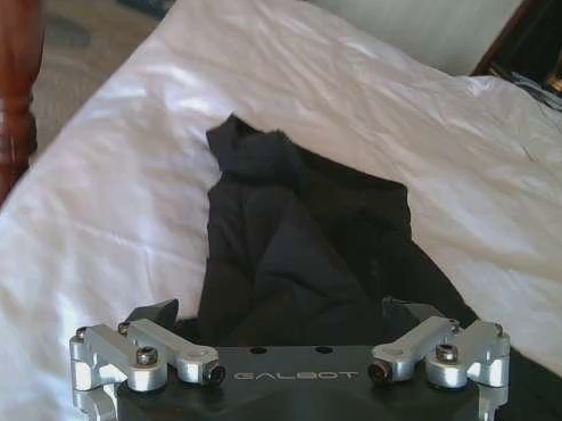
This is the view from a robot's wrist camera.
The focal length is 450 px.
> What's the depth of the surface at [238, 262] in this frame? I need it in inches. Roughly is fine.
18 in
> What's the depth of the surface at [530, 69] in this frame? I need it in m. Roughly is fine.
3.56 m
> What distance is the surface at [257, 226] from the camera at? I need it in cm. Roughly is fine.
49 cm
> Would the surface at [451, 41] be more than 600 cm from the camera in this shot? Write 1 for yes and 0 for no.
0
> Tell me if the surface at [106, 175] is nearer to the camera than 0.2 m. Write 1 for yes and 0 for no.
0
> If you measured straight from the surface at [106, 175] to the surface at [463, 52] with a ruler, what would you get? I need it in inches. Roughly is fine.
152 in
